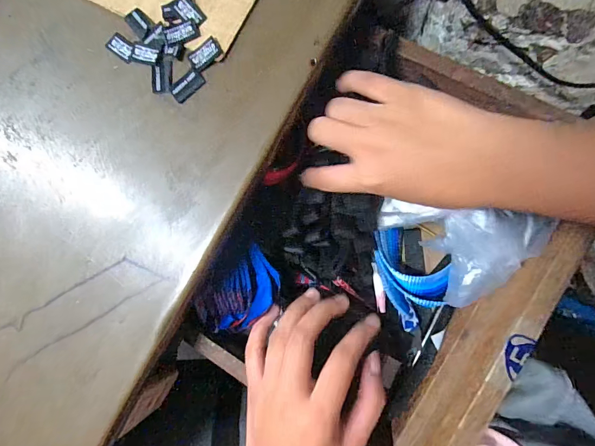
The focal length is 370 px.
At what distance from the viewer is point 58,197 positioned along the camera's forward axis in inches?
10.74

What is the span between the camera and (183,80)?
0.265 m

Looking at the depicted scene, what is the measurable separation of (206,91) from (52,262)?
169 millimetres

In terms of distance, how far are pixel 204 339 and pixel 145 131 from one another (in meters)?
0.166

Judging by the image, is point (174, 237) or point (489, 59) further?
point (489, 59)

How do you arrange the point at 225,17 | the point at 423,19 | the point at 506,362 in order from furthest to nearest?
1. the point at 423,19
2. the point at 225,17
3. the point at 506,362

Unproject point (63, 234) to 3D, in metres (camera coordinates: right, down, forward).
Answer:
(-0.172, 0.009, 0.269)

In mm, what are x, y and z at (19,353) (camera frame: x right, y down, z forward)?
(-207, 97, 272)

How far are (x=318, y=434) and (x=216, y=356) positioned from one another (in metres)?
0.105

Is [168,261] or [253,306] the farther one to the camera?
[253,306]

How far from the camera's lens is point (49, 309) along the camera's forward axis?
270 millimetres

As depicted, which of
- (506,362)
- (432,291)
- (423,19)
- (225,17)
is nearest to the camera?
(506,362)

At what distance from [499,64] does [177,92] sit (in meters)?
0.280

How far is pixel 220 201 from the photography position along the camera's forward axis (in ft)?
0.828

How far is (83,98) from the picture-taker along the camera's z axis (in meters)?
0.278

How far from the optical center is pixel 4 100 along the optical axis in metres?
0.289

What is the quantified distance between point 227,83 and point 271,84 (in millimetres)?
32

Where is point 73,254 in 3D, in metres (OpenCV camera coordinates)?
(-0.164, 0.023, 0.268)

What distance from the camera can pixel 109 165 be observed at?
0.887ft

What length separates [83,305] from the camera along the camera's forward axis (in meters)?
0.265

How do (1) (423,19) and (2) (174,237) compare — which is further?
(1) (423,19)

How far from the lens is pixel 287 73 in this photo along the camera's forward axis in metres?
0.254

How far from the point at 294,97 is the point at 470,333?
0.222 m
